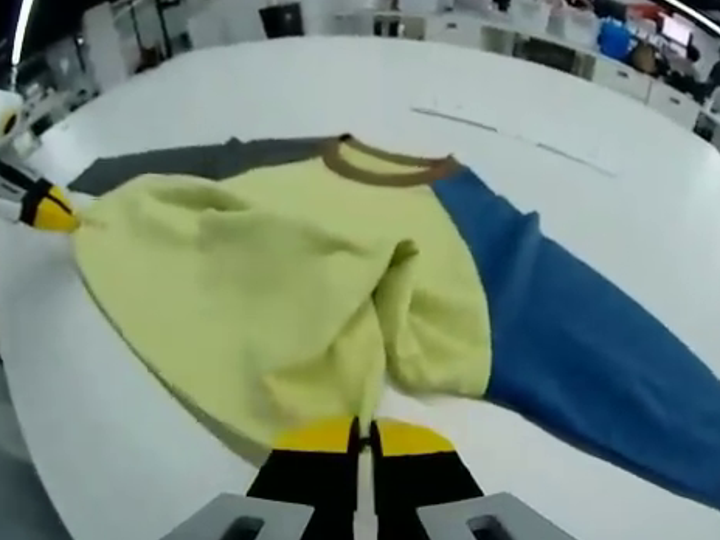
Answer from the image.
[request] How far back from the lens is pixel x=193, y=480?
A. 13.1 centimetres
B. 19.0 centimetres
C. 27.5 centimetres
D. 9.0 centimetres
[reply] A
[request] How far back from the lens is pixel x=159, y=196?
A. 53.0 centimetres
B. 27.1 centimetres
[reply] B
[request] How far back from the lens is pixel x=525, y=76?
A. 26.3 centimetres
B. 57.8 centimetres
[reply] B
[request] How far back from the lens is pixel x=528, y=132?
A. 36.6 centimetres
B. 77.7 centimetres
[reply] A
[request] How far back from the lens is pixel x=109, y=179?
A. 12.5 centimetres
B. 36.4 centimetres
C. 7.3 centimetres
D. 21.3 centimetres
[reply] B
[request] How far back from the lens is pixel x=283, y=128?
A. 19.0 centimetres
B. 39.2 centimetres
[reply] B
